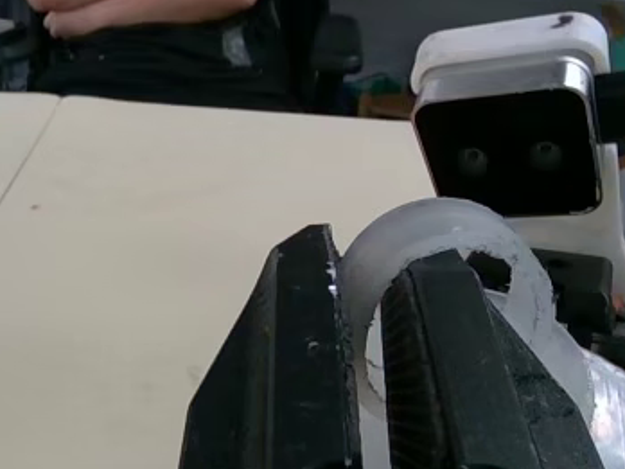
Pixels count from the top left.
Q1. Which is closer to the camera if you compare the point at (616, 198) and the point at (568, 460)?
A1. the point at (568, 460)

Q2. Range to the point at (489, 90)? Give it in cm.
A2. 16.7cm

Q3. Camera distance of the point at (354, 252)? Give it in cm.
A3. 9.4cm

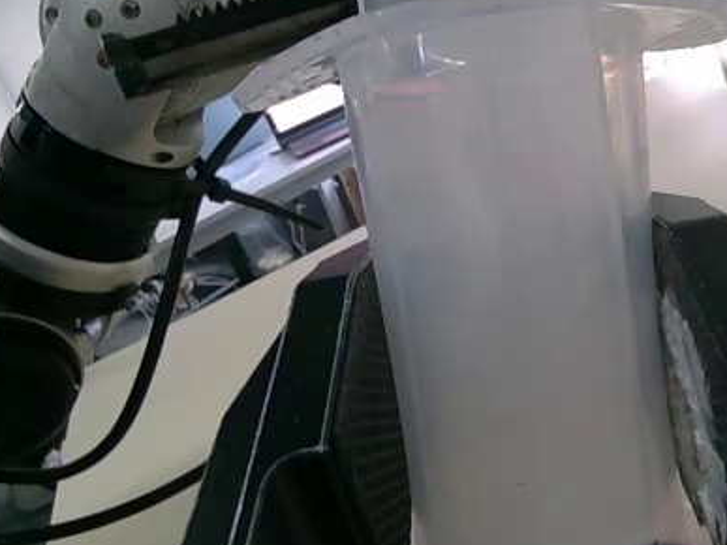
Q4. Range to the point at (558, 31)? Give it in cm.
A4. 7.1cm

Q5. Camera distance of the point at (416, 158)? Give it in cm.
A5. 7.6cm

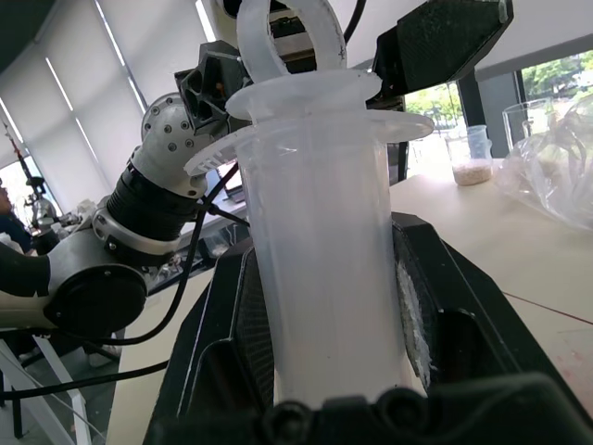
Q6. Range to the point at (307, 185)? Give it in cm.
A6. 7.5cm

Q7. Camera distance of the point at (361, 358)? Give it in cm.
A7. 8.2cm

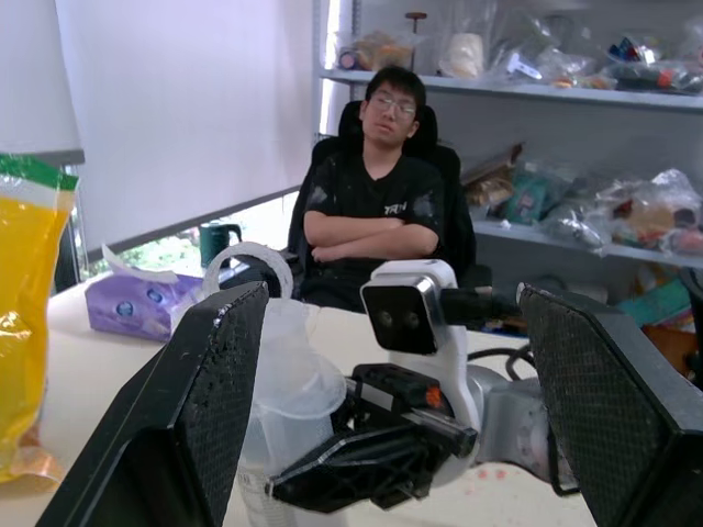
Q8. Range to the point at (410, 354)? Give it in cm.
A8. 24.1cm

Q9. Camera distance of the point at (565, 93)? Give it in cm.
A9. 132.2cm

